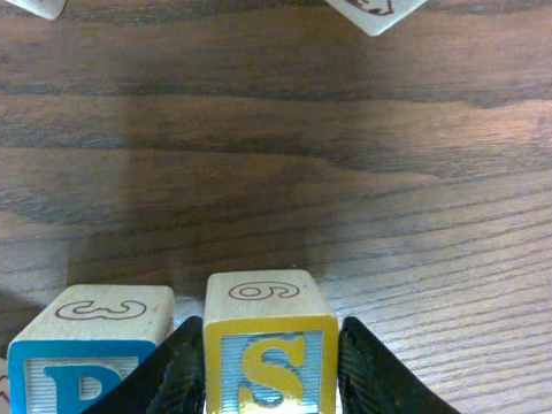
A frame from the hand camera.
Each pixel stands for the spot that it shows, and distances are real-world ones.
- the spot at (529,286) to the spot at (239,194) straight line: 4.0 inches
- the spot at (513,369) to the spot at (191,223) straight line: 4.7 inches
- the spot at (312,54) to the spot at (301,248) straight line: 2.1 inches
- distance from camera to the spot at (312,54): 4.0 inches
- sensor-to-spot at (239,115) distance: 4.0 inches
